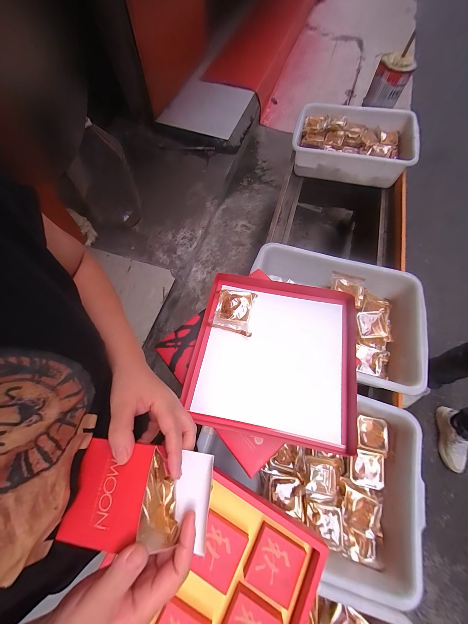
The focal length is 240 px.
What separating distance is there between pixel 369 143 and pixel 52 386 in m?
1.444

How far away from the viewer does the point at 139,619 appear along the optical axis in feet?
0.638

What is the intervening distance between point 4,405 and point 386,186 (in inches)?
54.42

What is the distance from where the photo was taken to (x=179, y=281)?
124.3 cm

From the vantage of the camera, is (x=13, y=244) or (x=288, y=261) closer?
(x=13, y=244)

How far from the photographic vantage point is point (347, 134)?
3.668 ft

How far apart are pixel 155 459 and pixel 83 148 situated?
1414mm

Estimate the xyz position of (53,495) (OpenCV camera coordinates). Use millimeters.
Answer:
(-154, 156, 201)

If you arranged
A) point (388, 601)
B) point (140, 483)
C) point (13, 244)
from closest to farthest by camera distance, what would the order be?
point (13, 244) → point (140, 483) → point (388, 601)

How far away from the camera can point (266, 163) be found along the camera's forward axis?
1.858m

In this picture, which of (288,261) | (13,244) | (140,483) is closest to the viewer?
(13,244)

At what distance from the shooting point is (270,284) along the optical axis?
0.621m

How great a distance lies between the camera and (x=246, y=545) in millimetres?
440

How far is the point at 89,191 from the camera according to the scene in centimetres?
124.6

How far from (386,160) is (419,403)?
1223mm

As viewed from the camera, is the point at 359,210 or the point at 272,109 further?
the point at 272,109

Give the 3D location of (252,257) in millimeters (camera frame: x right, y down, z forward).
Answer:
(112, -337, 1456)

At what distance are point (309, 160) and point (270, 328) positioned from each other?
810mm

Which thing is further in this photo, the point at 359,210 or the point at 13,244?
the point at 359,210

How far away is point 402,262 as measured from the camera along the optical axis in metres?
0.950

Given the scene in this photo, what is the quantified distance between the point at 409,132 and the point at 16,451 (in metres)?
1.504

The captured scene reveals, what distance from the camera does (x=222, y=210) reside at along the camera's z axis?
65.15 inches

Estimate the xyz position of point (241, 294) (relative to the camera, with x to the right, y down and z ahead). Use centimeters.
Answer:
(2.0, -4.3, 59.6)
